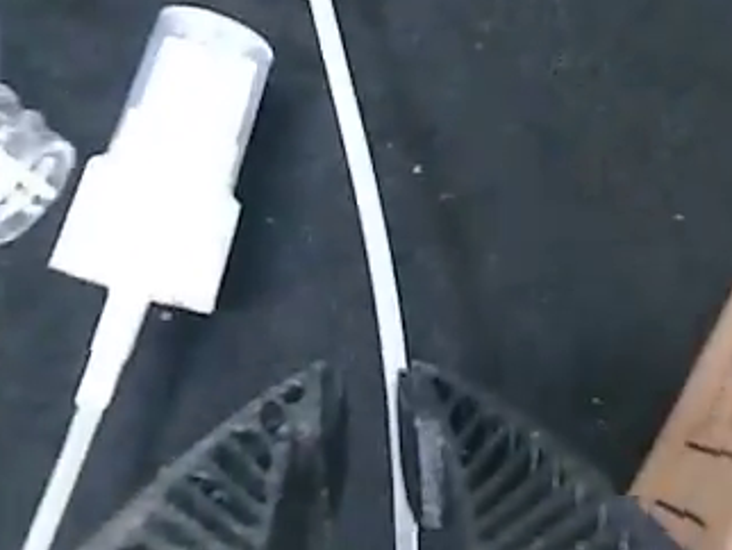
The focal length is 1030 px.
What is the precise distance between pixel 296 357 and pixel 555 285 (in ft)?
0.140

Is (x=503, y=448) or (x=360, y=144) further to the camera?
(x=360, y=144)

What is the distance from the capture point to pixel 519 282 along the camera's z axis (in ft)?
0.535

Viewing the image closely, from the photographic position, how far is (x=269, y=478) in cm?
11.0

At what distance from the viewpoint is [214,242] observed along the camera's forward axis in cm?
14.6

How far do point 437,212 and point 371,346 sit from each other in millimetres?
24

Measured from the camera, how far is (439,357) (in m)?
0.163

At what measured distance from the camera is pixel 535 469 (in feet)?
0.358

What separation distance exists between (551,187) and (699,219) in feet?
0.081

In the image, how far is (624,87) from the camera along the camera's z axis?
165 millimetres

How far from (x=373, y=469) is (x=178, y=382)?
0.033m

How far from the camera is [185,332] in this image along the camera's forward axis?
163 millimetres

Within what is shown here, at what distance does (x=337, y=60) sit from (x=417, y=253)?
33 mm

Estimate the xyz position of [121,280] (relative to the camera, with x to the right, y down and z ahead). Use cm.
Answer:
(-3.3, 0.1, 14.2)

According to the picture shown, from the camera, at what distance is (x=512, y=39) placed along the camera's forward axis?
16.6 centimetres

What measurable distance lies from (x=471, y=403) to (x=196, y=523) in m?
0.036

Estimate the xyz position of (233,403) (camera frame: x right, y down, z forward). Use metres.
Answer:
(-0.020, 0.020, 0.163)

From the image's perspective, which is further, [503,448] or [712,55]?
[712,55]

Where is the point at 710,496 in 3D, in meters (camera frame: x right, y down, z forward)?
(0.045, 0.029, 0.133)

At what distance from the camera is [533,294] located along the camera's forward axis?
0.163 m

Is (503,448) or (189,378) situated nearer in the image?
(503,448)
